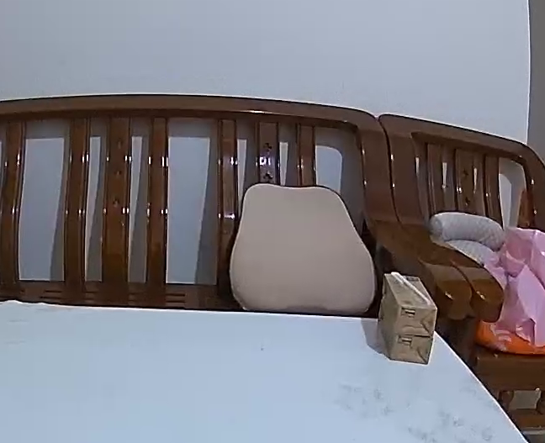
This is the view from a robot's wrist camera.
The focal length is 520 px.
- Which one is more in the foreground, the spot at pixel (483, 289) or the spot at pixel (268, 72)?
- The spot at pixel (483, 289)
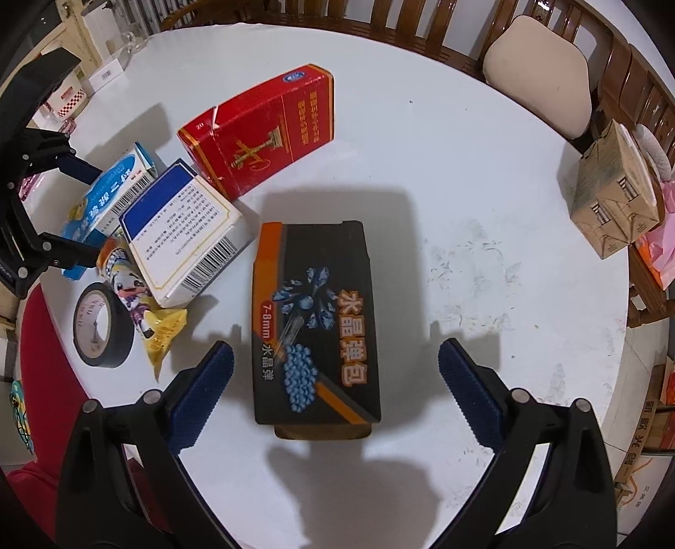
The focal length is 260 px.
- Which one is more in the foreground, the spot at pixel (340, 475) or the spot at pixel (490, 195)?
- The spot at pixel (340, 475)
